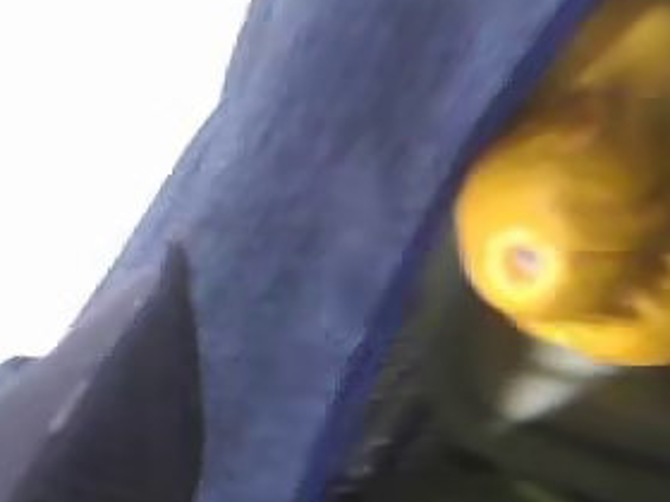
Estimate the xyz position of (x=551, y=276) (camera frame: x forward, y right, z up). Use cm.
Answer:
(17.4, 3.2, -0.4)

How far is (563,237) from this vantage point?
0.173m

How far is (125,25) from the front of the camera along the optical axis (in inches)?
15.80

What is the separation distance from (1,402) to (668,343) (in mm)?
127

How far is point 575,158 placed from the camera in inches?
6.92

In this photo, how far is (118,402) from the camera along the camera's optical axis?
0.101 m

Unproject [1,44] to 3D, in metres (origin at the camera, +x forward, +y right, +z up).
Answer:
(0.427, -0.117, 0.074)

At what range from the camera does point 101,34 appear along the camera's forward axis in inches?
15.98

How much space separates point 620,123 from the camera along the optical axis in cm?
18.1

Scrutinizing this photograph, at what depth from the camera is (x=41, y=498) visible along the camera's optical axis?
8.7 cm

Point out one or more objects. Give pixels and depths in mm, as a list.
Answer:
- pear [611, 235]: 175 mm

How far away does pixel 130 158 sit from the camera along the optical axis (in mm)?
401
